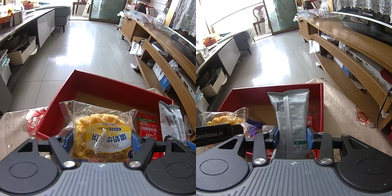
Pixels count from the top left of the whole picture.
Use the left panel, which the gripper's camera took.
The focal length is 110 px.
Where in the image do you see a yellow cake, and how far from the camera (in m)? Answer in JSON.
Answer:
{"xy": [102, 132], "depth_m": 0.114}

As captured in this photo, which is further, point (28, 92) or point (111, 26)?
point (111, 26)

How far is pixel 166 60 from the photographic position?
50.1 centimetres

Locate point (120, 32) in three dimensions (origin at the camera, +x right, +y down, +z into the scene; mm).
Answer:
(370, -1098, 1630)

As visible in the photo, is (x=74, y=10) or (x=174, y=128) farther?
(x=74, y=10)

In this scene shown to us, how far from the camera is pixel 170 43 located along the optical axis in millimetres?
557

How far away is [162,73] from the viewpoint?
2.087 ft

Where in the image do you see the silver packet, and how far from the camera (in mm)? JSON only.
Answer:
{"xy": [172, 120], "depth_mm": 147}

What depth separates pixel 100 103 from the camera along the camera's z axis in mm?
299

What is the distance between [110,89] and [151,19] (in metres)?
0.96

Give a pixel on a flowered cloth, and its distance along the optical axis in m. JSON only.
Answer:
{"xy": [15, 120], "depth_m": 0.228}

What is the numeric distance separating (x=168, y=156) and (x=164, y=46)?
0.59 metres

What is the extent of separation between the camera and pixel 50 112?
0.20 meters

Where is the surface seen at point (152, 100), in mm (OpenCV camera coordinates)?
(144, 6, 272)

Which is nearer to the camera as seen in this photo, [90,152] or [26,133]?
[90,152]

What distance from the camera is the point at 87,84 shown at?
292mm

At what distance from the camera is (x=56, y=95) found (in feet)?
0.70

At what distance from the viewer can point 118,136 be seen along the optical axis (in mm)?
115

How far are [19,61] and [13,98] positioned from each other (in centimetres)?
23.8

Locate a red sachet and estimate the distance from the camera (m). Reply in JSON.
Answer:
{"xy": [147, 126], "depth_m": 0.259}

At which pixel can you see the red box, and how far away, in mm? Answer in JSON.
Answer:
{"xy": [95, 84], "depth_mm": 286}

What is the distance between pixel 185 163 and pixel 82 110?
112 millimetres
